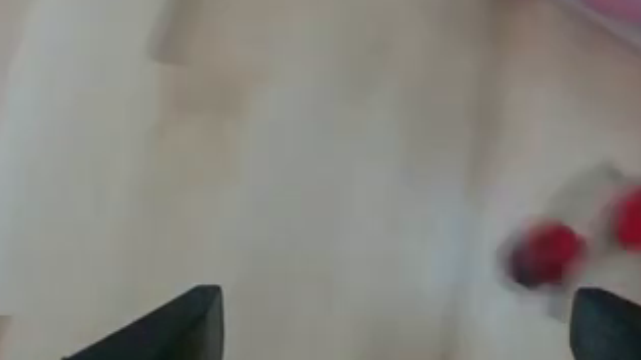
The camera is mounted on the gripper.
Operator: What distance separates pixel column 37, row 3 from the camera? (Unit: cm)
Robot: 23.7
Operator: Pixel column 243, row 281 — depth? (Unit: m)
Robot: 0.217
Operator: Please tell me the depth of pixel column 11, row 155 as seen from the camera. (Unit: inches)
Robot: 8.9
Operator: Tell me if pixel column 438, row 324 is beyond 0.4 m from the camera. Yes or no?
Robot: no
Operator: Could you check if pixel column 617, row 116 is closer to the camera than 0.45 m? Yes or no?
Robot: yes
